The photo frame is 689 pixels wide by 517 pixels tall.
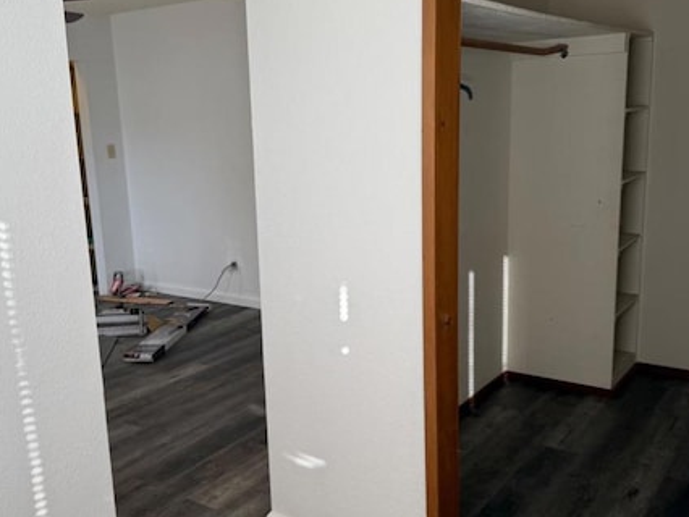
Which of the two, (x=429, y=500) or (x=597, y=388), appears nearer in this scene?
(x=429, y=500)

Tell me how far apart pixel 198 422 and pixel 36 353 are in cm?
217

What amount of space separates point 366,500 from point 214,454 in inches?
45.5

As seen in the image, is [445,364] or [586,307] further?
[586,307]

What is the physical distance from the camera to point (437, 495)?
232 centimetres

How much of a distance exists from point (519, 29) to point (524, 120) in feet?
2.55

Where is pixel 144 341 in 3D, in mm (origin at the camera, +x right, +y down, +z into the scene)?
(-1364, 569, 4975)

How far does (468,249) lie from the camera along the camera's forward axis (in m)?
3.72

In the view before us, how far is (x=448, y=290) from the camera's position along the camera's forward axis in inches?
88.6

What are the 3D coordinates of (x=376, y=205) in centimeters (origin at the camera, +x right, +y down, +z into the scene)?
(10, -16, 225)

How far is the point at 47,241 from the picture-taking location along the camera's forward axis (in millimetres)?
1707

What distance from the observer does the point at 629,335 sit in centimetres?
439

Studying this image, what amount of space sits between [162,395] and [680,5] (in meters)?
3.53

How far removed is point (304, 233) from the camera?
2433mm

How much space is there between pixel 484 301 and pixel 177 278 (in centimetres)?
344

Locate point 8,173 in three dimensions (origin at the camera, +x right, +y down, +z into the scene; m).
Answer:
(-0.75, -0.19, 1.62)

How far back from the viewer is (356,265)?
2.34 meters

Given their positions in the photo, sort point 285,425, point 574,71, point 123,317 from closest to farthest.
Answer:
point 285,425 < point 574,71 < point 123,317

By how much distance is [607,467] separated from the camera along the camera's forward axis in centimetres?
325

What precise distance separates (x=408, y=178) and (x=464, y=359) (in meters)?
1.85

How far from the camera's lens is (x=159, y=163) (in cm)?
637

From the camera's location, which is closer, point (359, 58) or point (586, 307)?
point (359, 58)

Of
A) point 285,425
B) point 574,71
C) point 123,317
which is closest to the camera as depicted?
point 285,425
